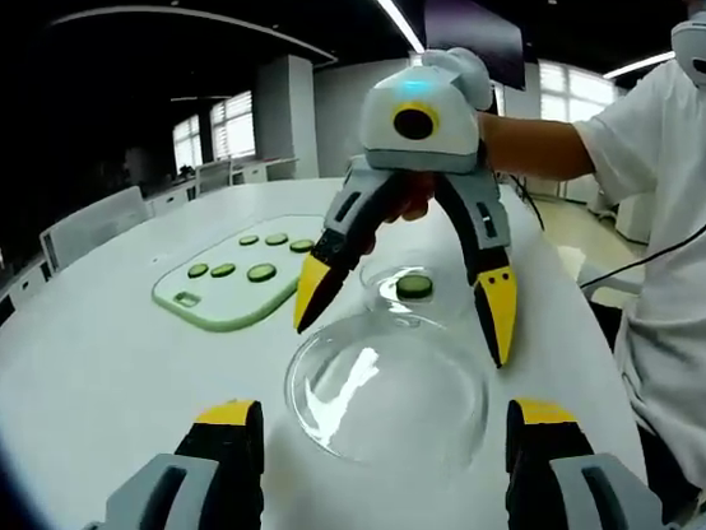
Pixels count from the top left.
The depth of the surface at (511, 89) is 322.2 centimetres.
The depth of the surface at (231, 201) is 74.3 centimetres.
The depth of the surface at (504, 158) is 23.2 centimetres.
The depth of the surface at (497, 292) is 13.2 centimetres.
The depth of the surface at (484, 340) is 16.0 centimetres.
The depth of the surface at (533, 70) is 286.4 centimetres.
